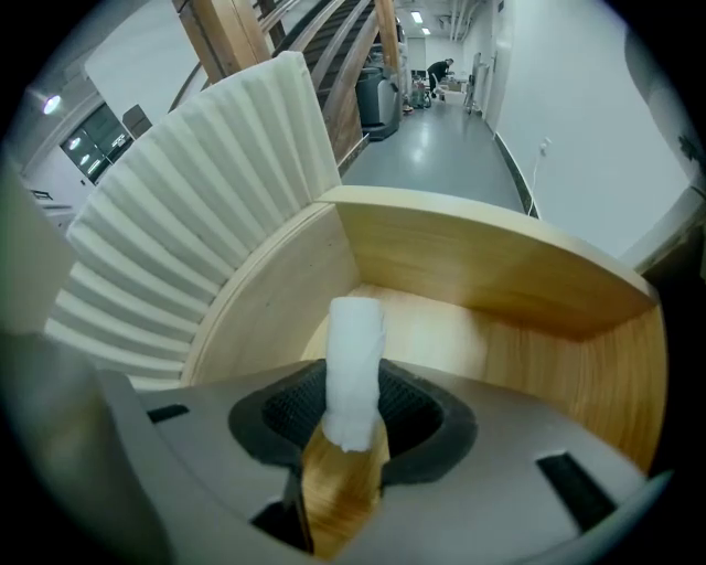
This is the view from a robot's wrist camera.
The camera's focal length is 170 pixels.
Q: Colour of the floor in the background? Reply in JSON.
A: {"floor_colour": "grey"}
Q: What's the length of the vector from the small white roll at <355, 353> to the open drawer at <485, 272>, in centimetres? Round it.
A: The direct distance between the small white roll at <355, 353> and the open drawer at <485, 272> works out to 9 cm.
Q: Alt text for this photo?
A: A gripper's black-padded jaws hold a small object over an open drawer in a large indoor space.
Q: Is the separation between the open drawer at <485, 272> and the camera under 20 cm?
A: Yes
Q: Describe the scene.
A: A gripper holds a white cylindrical object above a wooden drawer, next to a pale ribbed panel. Behind it, a smooth floor runs along a white wall towards a cluttered work area. A person in dark clothes is bending over there, and wooden beams and a staircase-like structure stand nearer on the left.
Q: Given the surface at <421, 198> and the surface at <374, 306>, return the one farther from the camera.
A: Out of the surface at <421, 198> and the surface at <374, 306>, the one further from the camera is the surface at <374, 306>.
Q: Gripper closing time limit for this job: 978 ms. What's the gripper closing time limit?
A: 978 ms
